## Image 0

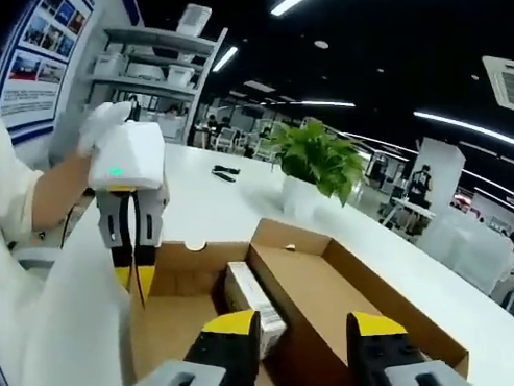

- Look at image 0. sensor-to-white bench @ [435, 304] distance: 36.3 cm.
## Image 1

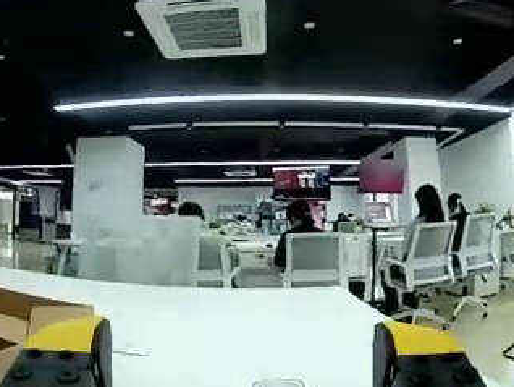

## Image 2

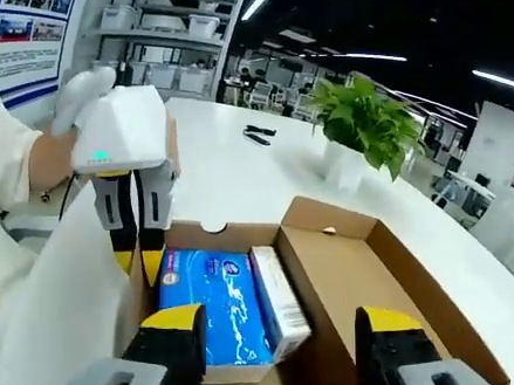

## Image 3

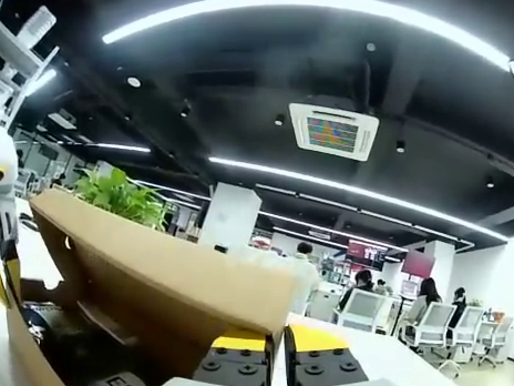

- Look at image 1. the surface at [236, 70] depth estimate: 324.1 cm.
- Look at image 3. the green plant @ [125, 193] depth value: 70.7 cm.
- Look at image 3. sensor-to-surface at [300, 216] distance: 469.5 cm.
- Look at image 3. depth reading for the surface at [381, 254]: 300.8 cm.
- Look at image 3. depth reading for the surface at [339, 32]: 154.4 cm.
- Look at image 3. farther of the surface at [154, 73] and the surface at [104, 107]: The surface at [104, 107].
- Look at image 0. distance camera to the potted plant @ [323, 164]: 66.8 cm.
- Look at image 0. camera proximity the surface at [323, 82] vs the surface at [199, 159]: The surface at [199, 159].
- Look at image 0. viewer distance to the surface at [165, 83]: 191.7 cm.
